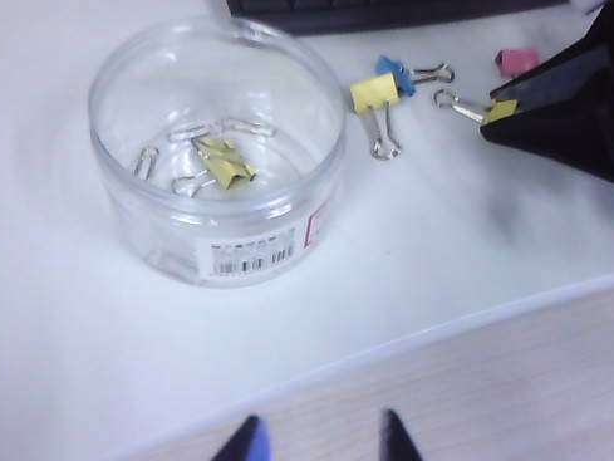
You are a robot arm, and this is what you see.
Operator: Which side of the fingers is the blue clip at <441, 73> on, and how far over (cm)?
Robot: right: 4.4
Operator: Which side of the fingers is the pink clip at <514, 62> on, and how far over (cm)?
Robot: right: 9.1
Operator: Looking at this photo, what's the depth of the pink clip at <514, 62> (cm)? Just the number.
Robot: 36.3
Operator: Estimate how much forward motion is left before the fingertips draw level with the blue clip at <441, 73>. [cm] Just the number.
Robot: 28.5
